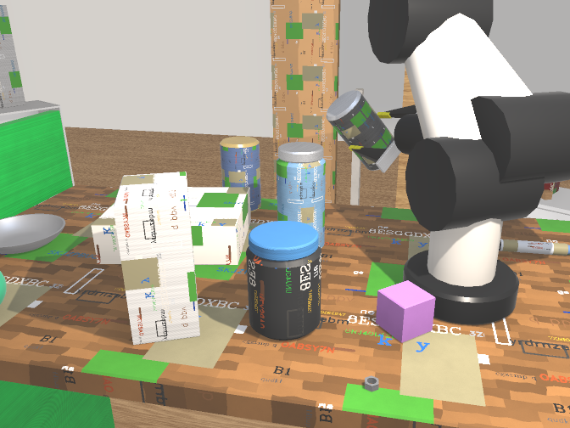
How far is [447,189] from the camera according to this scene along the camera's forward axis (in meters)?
0.525

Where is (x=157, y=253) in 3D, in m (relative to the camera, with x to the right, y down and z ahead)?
(-0.126, 0.039, 0.518)

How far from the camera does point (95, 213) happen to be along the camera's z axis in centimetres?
90.7

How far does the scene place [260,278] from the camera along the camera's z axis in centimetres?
52.6

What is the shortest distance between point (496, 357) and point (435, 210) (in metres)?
0.163

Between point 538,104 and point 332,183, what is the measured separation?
4.905 ft

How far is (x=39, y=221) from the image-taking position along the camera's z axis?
834 millimetres

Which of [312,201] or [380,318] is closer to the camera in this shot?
[380,318]

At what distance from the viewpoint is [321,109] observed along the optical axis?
1926 mm

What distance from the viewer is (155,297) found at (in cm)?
53.5

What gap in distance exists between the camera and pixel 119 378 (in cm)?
50.6

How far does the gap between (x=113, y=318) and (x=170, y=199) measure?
0.182 m

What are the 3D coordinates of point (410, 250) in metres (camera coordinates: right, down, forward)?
(0.185, 0.054, 0.748)

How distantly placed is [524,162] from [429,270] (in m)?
0.169

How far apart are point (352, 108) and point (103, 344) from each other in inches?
18.48

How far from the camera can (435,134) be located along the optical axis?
22.27 inches

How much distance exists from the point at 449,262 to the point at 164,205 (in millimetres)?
317

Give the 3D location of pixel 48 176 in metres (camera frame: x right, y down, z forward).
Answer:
(-0.446, -0.072, 1.004)

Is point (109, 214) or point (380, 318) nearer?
point (380, 318)

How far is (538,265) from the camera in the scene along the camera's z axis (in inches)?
27.48
